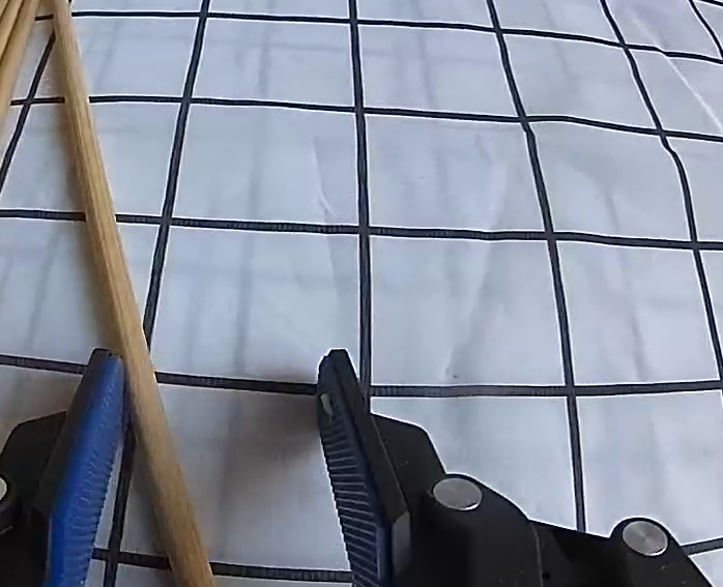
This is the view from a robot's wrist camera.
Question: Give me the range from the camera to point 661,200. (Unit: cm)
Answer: 16.6 cm

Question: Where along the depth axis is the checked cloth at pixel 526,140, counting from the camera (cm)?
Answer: 17.0 cm

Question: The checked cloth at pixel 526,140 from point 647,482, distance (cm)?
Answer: 9.5 cm

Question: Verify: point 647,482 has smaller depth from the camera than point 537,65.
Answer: Yes

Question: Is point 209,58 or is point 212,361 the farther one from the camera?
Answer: Point 209,58

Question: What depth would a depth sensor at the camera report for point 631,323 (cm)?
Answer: 14.8 cm

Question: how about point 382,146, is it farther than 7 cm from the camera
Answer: Yes

